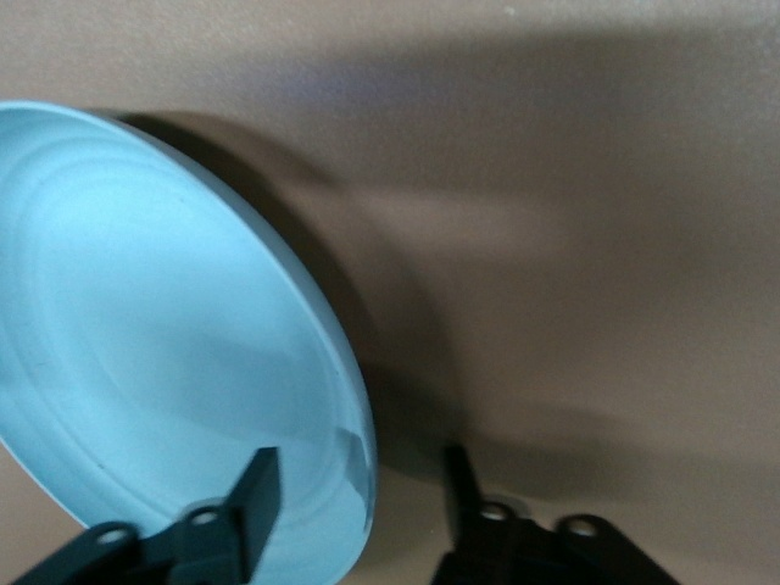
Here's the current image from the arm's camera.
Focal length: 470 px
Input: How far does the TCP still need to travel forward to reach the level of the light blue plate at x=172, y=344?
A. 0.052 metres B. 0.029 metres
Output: B. 0.029 metres
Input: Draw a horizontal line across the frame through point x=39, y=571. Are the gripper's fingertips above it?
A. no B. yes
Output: B. yes
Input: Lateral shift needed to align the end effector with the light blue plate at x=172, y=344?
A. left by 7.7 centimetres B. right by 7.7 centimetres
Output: A. left by 7.7 centimetres
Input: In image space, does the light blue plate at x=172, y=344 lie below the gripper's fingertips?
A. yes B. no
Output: B. no
